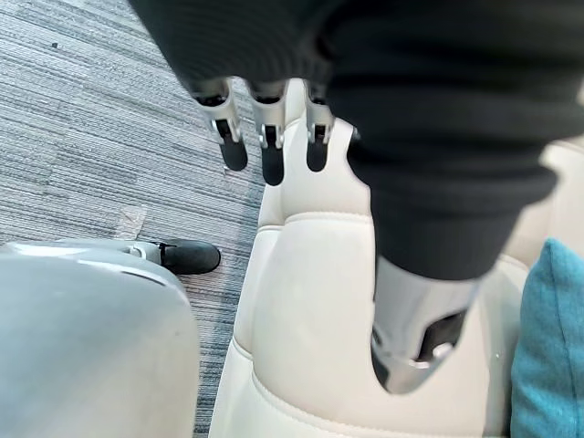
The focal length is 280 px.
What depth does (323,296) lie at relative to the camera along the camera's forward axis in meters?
0.280

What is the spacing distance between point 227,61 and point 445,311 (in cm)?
8.4

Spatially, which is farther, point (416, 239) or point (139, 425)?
point (139, 425)

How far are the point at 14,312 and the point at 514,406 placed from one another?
39.3 centimetres

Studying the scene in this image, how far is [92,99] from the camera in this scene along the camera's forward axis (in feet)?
1.755

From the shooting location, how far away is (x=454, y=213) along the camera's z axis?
0.058 meters

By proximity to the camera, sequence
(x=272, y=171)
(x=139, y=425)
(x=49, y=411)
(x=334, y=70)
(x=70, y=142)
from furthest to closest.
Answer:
(x=70, y=142) > (x=272, y=171) > (x=139, y=425) > (x=49, y=411) > (x=334, y=70)

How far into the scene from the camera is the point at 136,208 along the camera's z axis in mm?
538

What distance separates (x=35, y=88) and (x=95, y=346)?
64.5 centimetres

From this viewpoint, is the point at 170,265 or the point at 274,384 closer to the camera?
the point at 274,384

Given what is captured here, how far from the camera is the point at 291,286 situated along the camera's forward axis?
0.322 meters

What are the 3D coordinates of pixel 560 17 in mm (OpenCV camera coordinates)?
(38, -30, 39)

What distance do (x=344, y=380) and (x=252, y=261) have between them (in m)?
0.289

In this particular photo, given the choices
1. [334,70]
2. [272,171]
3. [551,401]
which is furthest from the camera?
[551,401]

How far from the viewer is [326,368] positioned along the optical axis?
26.2 cm

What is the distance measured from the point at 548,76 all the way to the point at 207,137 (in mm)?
631

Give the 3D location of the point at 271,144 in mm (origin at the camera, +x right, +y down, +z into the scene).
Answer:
(-17, -49, 165)

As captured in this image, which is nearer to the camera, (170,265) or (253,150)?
(170,265)

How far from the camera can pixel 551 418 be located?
24.1 centimetres

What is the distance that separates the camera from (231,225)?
0.601 metres

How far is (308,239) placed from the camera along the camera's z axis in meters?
0.320

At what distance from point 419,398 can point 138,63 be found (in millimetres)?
735

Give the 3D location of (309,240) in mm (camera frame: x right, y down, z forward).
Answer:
(11, 16, 319)
